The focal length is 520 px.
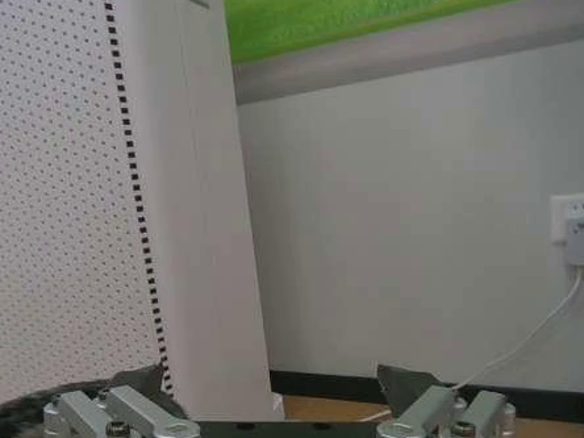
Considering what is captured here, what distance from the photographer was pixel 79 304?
718 mm

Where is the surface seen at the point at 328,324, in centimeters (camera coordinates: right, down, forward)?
(8.0, 23.9, 116.3)

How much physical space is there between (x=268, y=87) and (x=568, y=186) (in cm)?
60.6

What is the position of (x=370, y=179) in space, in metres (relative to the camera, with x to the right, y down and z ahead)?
(0.157, -0.079, 1.079)

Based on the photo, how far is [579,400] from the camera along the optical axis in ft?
3.255

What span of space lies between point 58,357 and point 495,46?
2.972 feet

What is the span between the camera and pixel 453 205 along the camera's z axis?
1029 mm

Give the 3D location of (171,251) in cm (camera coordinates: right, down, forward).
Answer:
(-16.1, 4.4, 67.6)

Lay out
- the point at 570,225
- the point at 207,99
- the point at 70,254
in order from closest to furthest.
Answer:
1. the point at 70,254
2. the point at 207,99
3. the point at 570,225

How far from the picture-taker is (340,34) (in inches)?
41.57

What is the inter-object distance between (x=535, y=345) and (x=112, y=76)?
2.923ft

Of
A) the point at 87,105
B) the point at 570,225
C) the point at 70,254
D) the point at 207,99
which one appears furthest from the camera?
the point at 570,225

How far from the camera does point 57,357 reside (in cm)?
75.3

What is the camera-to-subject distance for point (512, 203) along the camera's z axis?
990 millimetres

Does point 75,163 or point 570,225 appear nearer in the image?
point 75,163

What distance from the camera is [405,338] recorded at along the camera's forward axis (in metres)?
1.104

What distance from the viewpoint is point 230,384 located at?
0.806 meters

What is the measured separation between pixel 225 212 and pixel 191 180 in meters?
0.112

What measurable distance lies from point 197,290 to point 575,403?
76.4cm

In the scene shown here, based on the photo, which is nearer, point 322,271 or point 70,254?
point 70,254

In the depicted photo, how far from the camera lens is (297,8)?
1.079 m

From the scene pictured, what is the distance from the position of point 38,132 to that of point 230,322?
0.404 meters
